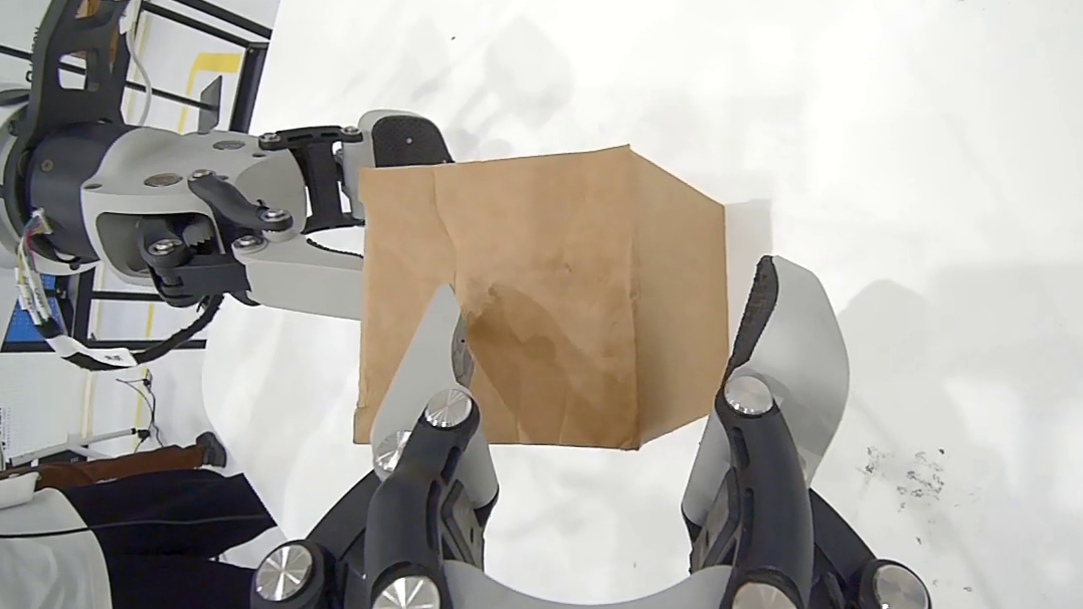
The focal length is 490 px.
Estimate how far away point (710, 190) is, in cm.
20.0
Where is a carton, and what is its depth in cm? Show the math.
Position in the image: (554, 270)
Opposite edges: (542, 444), (549, 155)
Span in pixels = √((549 − 542)² + (444 − 155)²) = 289 px
Actual span ≈ 7.5 cm
Distance = focal length × actual span ÷ span in pixels = 490 × 7.5 ÷ 289 = 12.7 cm
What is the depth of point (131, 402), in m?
2.25
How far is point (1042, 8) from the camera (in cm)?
13.8
